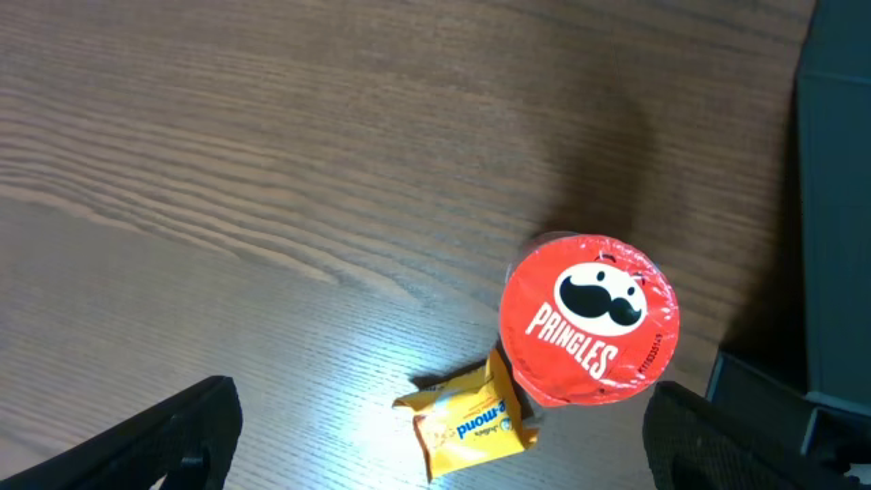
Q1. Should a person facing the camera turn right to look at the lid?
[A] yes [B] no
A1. [B] no

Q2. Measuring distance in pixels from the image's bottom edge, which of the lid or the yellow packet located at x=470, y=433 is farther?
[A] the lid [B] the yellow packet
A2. [A] the lid

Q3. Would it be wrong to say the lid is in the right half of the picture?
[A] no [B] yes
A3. [A] no

